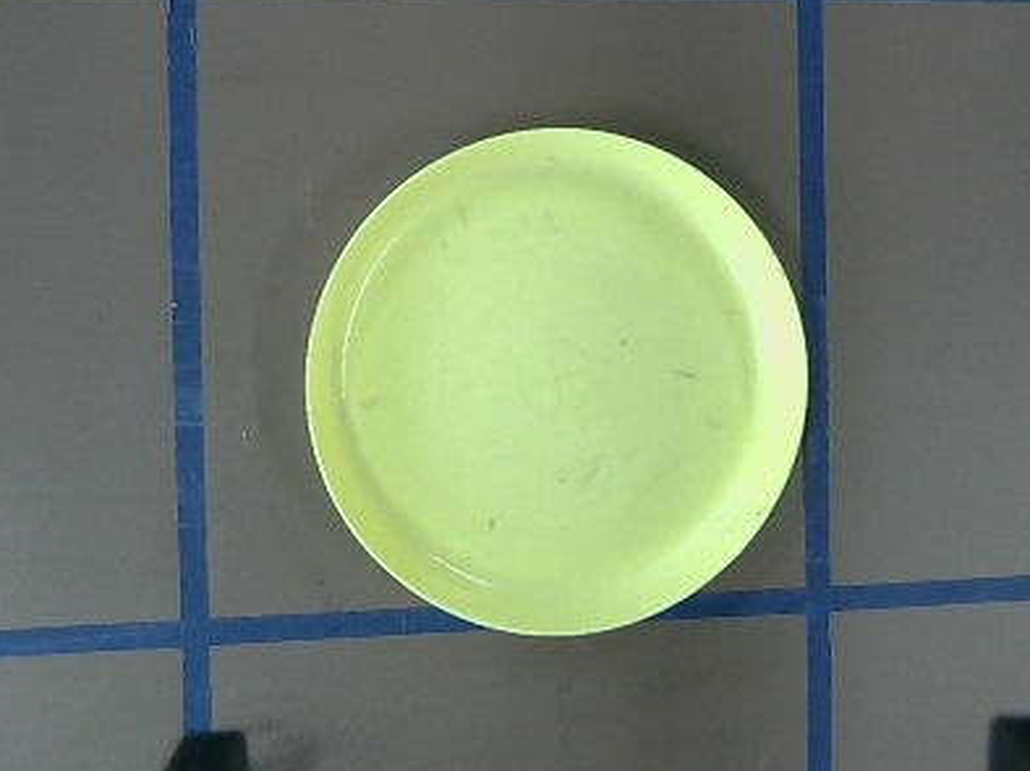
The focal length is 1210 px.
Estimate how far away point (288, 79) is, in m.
0.440
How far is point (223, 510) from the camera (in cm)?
44.3
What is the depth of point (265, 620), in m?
0.446
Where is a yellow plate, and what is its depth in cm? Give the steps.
Pixel: (560, 364)
Edge pixels: (377, 560), (734, 203)
Apparent size = sqrt((734 - 377)^2 + (560 - 203)^2) = 505 px
Real size ≈ 18.5 cm
Distance = focal length * real size / apparent size = 1210 * 18.5 / 505 = 44.3 cm
